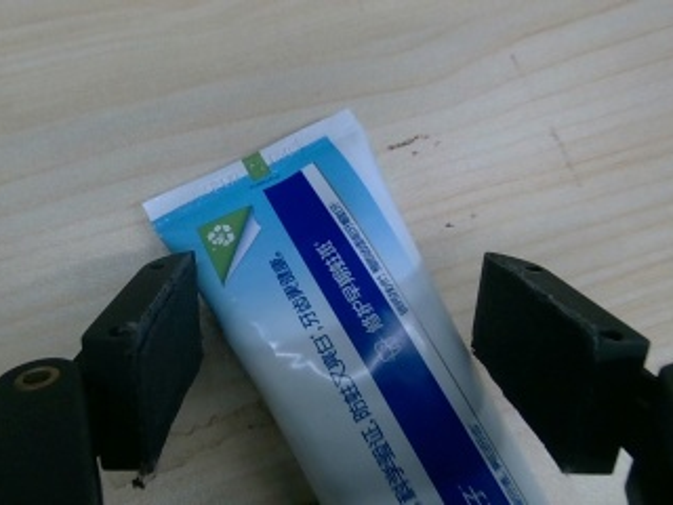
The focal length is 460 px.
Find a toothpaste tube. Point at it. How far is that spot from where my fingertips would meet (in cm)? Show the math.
Where the fingertips would meet: pixel (340, 278), depth ~ 11.2 cm
Toothpaste tube: pixel (322, 293), depth ~ 10.0 cm
Ahead = object depth - fingertip depth = 10.0 - 11.2 = -1.2 cm
Right of the fingertips ~ -0.5 cm
Down from the fingertips ~ 0.3 cm
Distance = sqrt(ahead**2 + right**2 + down**2) = sqrt((-1.2)**2 + (-0.5)**2 + 0.3**2) = 1.3 cm
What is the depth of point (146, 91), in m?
0.127
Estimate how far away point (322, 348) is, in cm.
9.7
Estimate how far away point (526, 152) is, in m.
0.129
